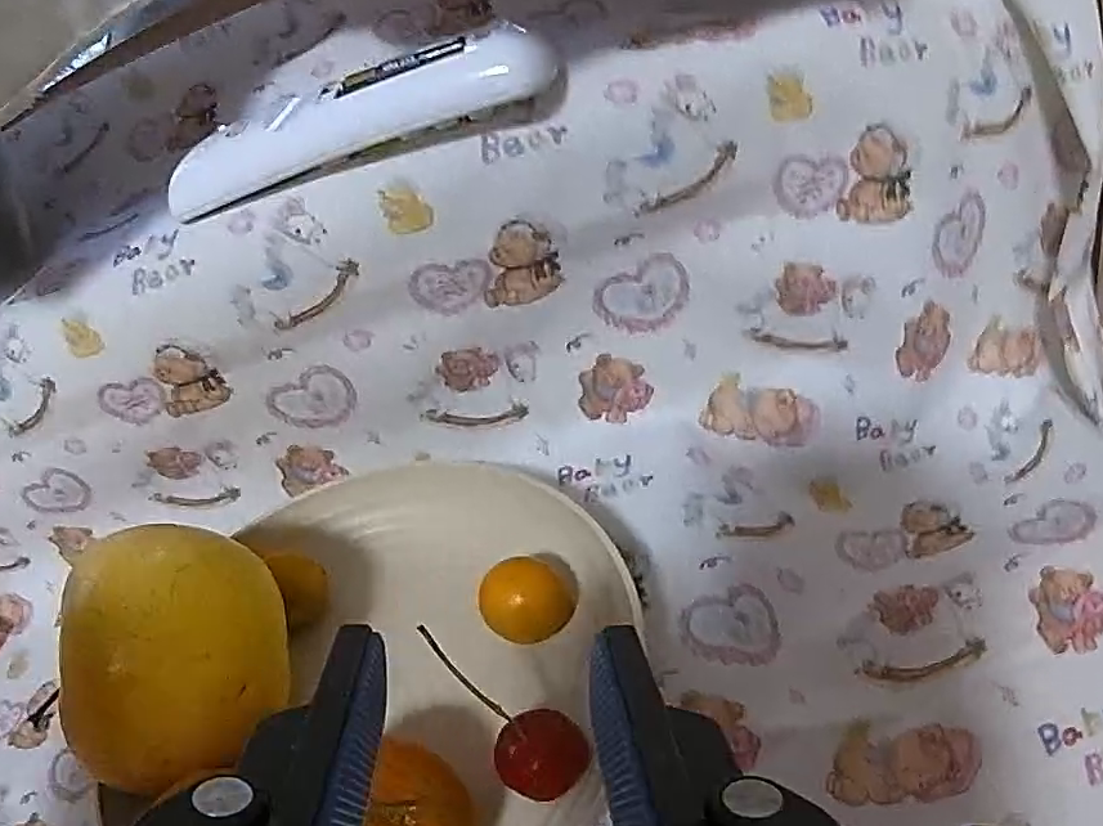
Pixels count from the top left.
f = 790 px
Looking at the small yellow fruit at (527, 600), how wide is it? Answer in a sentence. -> I'd estimate 2.9cm.
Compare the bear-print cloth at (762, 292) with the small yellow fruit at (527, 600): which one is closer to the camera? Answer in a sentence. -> The small yellow fruit is in front.
